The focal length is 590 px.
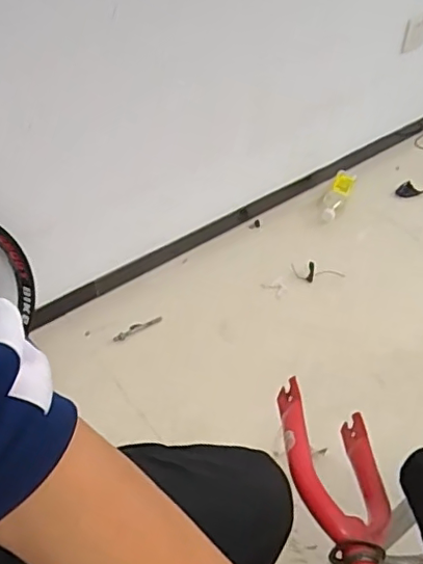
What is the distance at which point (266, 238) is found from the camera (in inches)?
56.57

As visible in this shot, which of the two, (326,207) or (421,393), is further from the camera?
(326,207)

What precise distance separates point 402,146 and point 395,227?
1.192 ft

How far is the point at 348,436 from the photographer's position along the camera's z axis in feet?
2.337

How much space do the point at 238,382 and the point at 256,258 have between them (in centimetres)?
32.9

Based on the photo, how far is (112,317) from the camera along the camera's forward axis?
122.7 centimetres

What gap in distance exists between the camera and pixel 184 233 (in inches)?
53.59

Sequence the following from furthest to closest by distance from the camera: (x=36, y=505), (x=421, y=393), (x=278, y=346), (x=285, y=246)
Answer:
1. (x=285, y=246)
2. (x=278, y=346)
3. (x=421, y=393)
4. (x=36, y=505)

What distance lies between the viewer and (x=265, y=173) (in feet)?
4.779

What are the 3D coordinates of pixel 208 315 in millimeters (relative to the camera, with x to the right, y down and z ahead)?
(-7, 71, 1265)

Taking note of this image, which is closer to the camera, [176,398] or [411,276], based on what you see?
[176,398]

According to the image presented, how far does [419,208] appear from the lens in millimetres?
1524

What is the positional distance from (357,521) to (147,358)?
701 millimetres

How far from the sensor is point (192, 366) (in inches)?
46.97

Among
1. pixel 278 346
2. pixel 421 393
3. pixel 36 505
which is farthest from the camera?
pixel 278 346

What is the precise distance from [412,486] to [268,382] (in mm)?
625

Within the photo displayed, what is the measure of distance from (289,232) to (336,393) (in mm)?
463

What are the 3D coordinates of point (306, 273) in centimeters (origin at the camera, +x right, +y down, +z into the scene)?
(21.3, -1.9, 132.4)

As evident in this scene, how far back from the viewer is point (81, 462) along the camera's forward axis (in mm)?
295

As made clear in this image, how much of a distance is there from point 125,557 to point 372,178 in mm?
1425

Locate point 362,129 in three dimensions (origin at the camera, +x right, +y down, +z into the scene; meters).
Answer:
(0.405, -0.411, 1.572)

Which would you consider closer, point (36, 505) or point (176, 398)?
point (36, 505)

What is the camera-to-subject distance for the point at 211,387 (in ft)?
3.825
